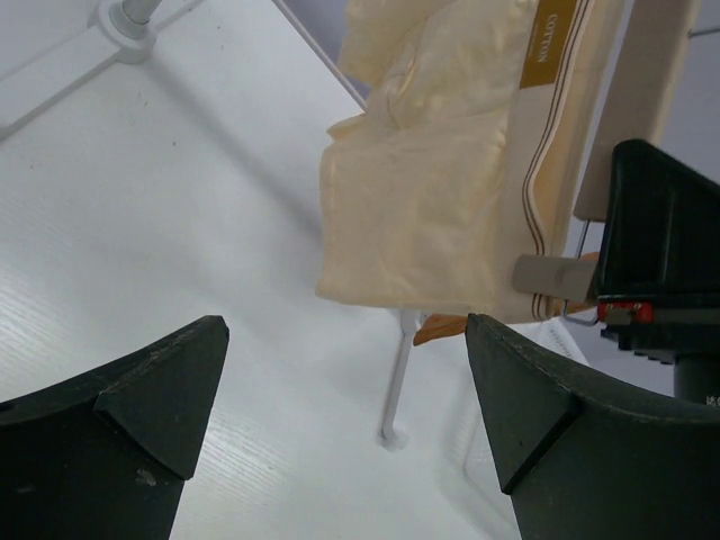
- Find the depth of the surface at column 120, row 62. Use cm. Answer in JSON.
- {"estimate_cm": 45.4}
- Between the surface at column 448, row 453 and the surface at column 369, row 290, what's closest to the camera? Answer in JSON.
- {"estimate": "surface at column 369, row 290"}
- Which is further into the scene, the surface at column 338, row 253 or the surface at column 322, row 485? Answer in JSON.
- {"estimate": "surface at column 322, row 485"}
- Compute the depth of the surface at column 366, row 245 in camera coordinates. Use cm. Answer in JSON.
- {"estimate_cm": 33.3}
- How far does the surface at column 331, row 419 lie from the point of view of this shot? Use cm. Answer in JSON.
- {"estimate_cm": 54.2}
